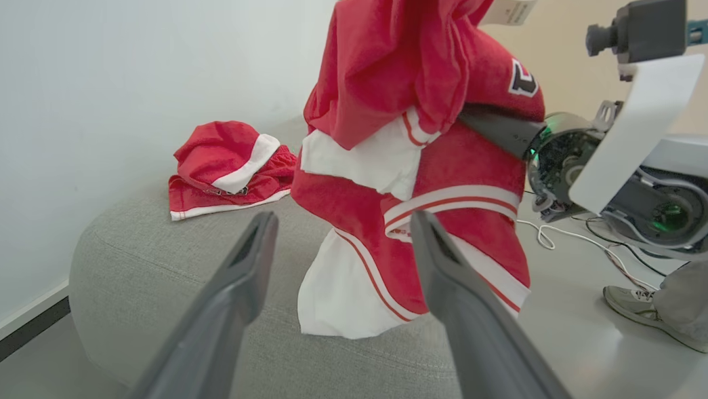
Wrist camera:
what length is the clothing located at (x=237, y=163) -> I'd put the clothing located at (x=237, y=163) at 16.7 centimeters.
